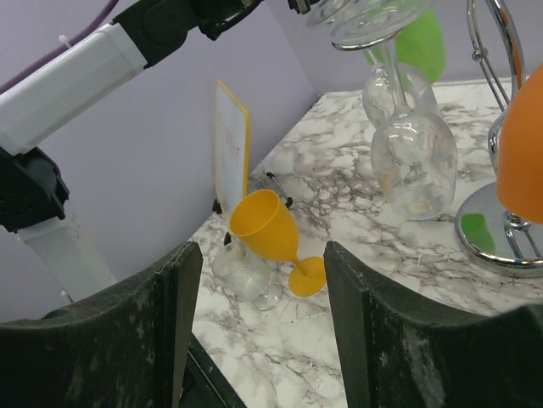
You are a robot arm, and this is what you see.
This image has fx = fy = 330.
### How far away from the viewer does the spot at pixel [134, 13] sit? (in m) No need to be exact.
0.34 m

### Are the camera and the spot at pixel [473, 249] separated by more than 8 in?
yes

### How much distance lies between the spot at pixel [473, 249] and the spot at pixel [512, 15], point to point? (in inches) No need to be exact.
17 in

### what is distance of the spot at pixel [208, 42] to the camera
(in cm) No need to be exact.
81 cm

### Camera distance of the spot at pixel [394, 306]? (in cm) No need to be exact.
8 cm

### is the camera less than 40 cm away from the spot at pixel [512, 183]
yes

